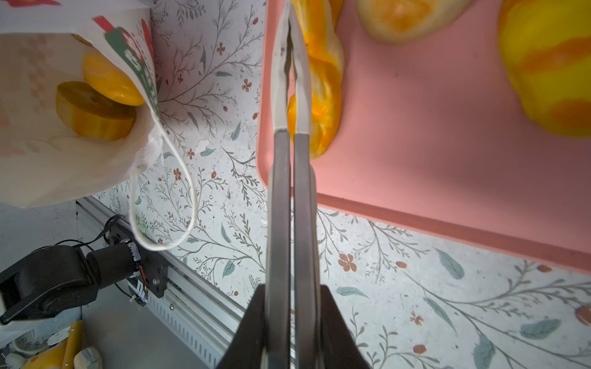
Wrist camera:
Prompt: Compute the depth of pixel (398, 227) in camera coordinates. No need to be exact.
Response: 0.17 m.

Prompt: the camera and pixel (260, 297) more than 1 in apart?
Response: Yes.

